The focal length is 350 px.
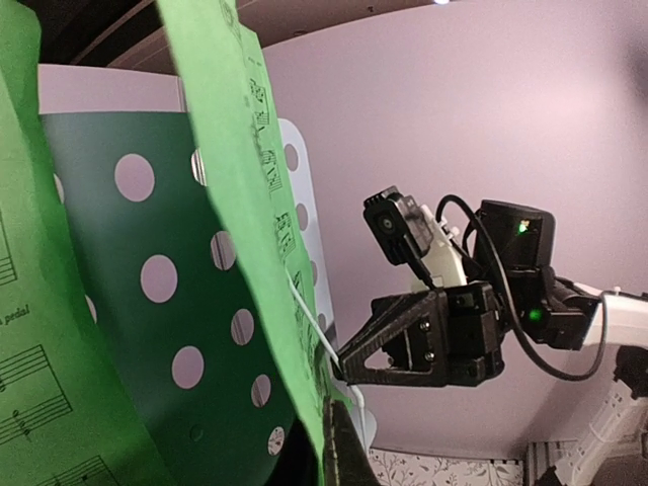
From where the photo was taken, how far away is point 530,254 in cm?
25.4

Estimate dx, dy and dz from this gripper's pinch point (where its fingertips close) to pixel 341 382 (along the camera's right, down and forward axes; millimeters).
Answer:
(13, 42, 119)

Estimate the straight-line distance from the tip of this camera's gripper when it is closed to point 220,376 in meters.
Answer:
0.077

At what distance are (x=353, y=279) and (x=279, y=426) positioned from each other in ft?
1.696

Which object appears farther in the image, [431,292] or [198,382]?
[431,292]

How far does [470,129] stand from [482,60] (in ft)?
0.421

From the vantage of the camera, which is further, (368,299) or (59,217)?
(368,299)

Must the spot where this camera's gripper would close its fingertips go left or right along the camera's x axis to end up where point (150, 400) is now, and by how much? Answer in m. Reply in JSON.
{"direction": "left", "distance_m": 0.067}

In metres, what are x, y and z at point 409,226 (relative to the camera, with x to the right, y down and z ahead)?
(0.060, -0.008, 0.228)

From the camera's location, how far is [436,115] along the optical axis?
1.832 ft

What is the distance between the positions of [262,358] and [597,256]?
0.617 metres

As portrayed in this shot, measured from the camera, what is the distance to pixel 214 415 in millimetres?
144

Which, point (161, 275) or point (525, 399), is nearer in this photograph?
point (161, 275)

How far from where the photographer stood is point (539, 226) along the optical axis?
0.250m

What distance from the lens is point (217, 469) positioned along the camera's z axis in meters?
0.138

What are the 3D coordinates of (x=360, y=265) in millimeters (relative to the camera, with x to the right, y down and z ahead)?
(79, 54, 681)

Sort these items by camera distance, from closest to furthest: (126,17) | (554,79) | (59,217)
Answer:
(59,217), (554,79), (126,17)

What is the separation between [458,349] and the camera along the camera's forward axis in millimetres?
214

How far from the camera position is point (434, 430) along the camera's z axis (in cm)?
69.5

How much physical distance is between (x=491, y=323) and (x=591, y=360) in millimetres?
569

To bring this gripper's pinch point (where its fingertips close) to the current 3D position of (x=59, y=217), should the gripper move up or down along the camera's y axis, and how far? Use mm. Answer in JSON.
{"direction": "up", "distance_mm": 59}

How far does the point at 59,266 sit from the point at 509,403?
0.793 metres

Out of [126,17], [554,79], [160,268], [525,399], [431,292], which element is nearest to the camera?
[160,268]

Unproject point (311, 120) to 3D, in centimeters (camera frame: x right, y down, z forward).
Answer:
(-1.9, -23.2, 65.4)

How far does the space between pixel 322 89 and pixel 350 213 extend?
9.80 inches

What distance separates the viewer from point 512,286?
267 mm

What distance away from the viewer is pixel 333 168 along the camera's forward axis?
659 mm
